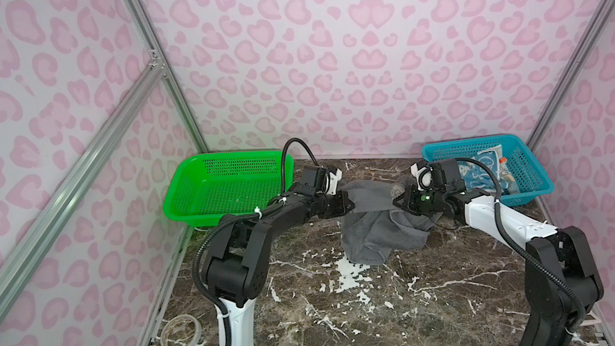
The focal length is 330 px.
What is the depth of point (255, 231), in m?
0.553
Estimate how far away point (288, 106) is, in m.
1.105
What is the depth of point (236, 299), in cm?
54.8
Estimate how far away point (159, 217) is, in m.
0.974
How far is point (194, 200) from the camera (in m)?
1.110
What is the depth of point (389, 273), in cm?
94.2
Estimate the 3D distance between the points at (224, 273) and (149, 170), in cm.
57.0
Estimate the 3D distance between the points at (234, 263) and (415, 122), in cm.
81.4
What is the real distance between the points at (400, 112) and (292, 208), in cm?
59.5
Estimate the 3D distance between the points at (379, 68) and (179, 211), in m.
0.756
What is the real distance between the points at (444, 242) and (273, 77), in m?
0.725
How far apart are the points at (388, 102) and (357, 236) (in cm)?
45.0
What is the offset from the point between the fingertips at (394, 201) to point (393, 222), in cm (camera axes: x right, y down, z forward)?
-0.8, 5.4, -3.2
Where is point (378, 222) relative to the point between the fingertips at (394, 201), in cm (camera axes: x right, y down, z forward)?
-4.1, 6.2, 3.9
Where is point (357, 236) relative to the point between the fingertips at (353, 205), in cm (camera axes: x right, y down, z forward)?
1.2, 9.0, -1.0
